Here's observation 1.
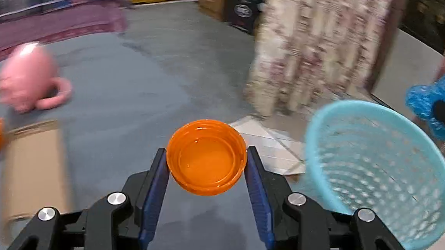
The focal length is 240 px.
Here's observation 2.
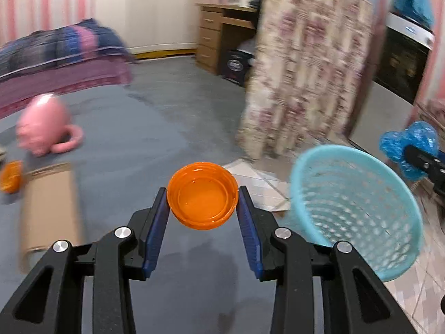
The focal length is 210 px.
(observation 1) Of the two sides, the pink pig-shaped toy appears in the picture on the left.
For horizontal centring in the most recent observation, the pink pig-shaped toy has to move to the right.
